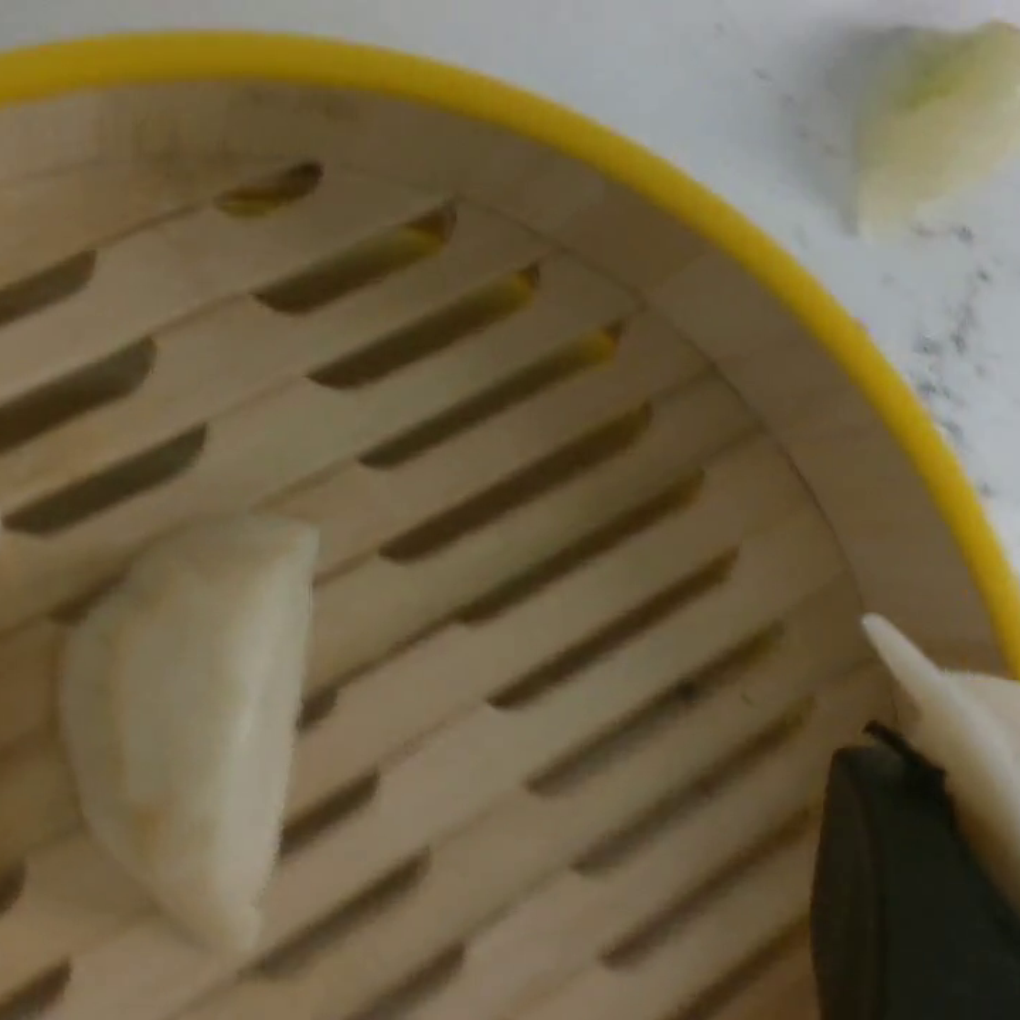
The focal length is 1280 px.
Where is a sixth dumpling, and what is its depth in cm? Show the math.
Position in the image: (183, 656)
Edges: (151, 894), (203, 525)
Span in pixels = √((203 − 151)² + (894 − 525)²) = 373 px
Physical span ≈ 5.3 cm
Depth = focal length × physical span / span in pixels = 1280 × 5.3 / 373 = 18.2 cm
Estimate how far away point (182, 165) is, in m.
0.194
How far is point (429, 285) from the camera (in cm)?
20.7
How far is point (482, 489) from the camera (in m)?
0.208
